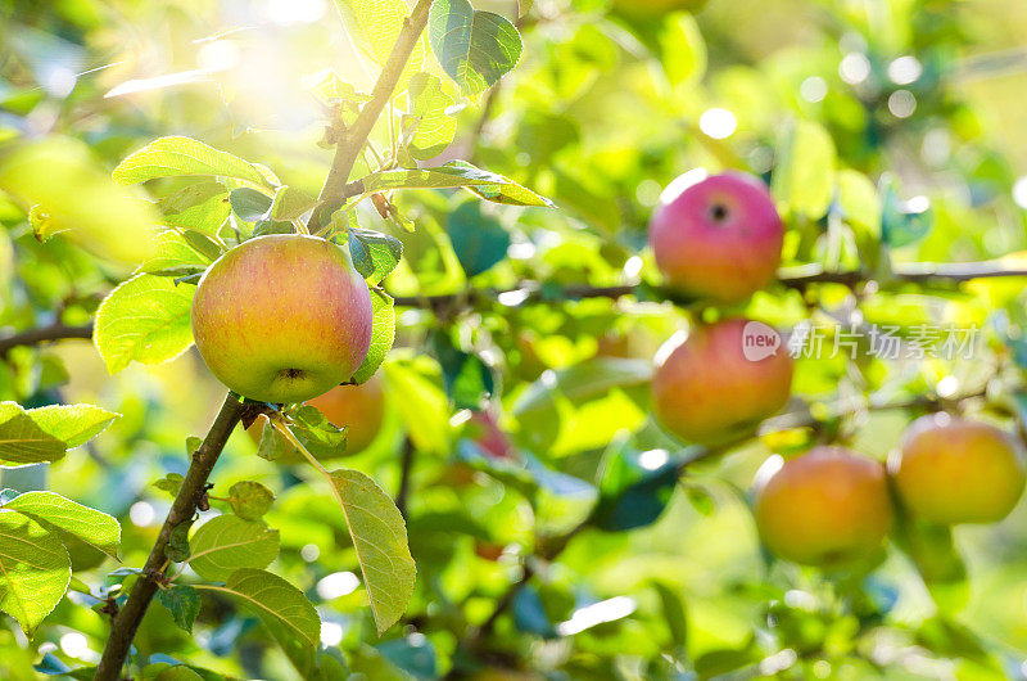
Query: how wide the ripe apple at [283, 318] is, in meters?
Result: 0.071
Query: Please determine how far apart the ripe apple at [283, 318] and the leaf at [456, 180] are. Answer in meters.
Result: 0.087
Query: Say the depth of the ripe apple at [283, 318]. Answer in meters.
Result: 0.570
